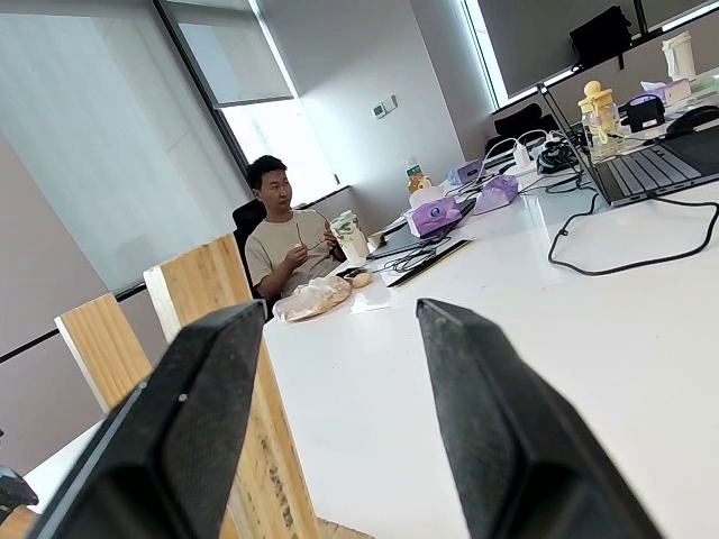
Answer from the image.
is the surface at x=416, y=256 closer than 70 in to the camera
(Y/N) Y
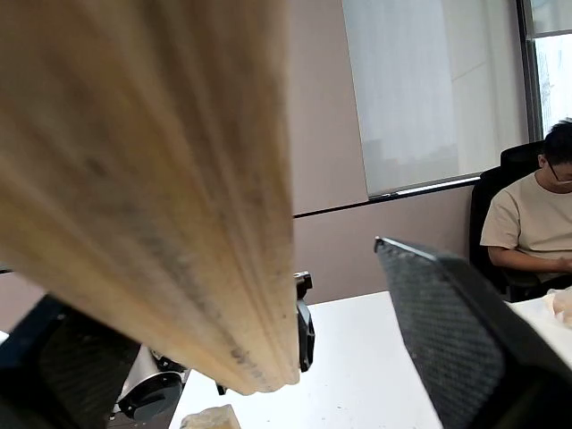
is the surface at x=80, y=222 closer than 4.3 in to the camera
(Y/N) Y
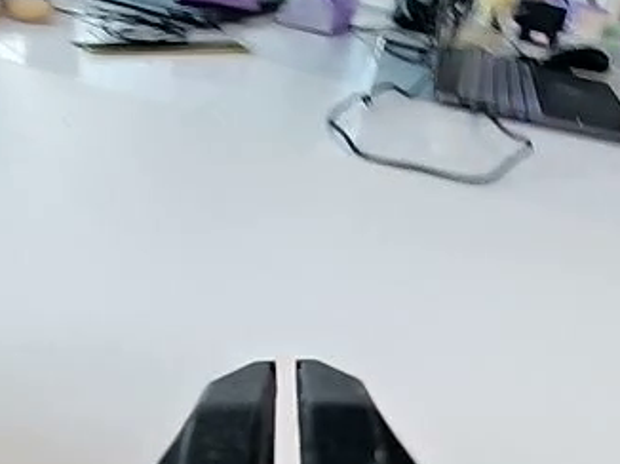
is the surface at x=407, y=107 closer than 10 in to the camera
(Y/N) N
